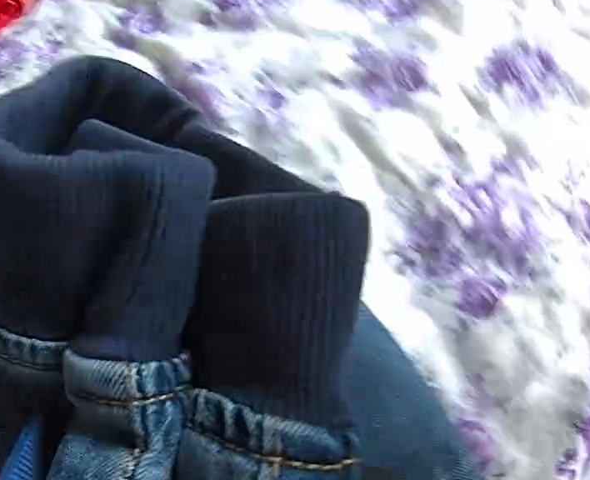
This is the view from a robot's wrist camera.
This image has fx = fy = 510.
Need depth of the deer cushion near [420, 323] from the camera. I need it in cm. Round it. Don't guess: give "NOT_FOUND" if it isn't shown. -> NOT_FOUND
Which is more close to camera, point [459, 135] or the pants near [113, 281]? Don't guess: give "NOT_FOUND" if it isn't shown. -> I'd say the pants near [113, 281].
